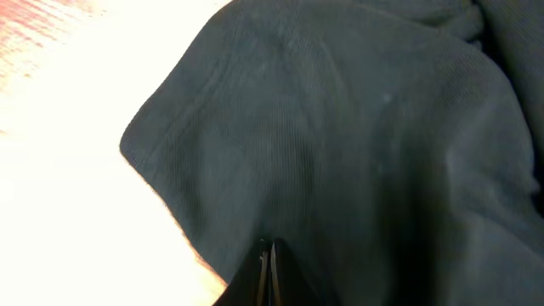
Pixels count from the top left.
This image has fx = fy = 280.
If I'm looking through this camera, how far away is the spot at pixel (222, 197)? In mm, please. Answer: 113 mm
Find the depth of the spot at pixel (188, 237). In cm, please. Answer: 11.1 cm
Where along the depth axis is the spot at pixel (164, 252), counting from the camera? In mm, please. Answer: 115 mm
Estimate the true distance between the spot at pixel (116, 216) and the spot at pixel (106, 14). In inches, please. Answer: 3.4 in
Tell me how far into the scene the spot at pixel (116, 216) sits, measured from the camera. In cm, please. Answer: 11.4 cm
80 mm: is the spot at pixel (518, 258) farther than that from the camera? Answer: yes
